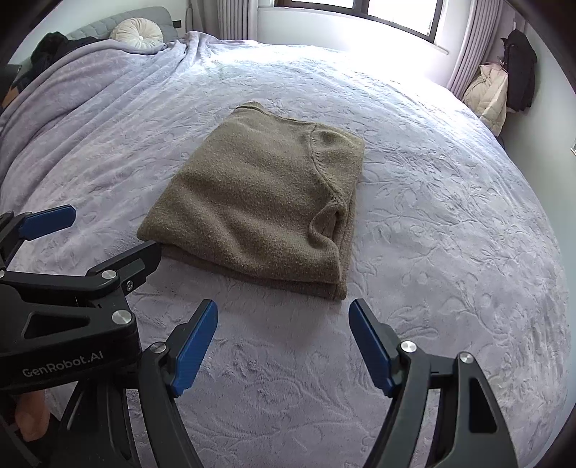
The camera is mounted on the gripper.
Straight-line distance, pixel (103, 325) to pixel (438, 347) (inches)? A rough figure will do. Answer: I'd say 10 inches.
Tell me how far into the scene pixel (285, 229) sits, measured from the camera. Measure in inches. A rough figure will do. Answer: Looks like 8 inches.
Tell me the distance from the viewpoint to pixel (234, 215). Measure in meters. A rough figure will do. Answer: 0.22 meters or so.
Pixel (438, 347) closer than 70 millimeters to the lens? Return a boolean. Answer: false
